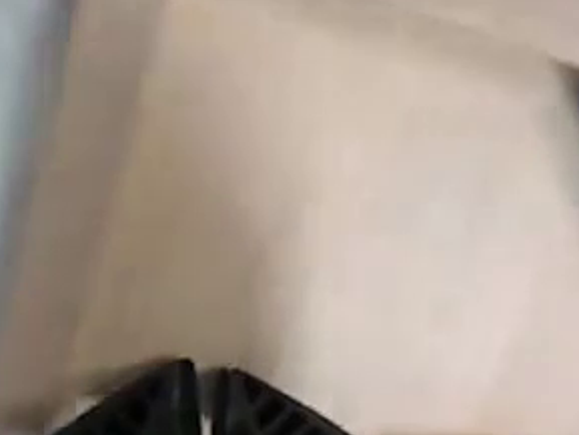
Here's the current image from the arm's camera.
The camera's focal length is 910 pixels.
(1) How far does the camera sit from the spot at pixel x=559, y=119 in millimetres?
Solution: Roughly 126mm
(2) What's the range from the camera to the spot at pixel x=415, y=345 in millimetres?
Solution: Roughly 134mm
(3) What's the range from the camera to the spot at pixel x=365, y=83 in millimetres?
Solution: Roughly 124mm
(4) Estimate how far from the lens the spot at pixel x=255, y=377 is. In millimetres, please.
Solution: Roughly 126mm
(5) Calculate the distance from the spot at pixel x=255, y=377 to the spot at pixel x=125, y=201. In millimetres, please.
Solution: Roughly 31mm
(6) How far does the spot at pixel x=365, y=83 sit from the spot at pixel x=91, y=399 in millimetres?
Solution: Roughly 62mm
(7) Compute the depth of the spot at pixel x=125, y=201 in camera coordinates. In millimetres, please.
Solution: Roughly 127mm
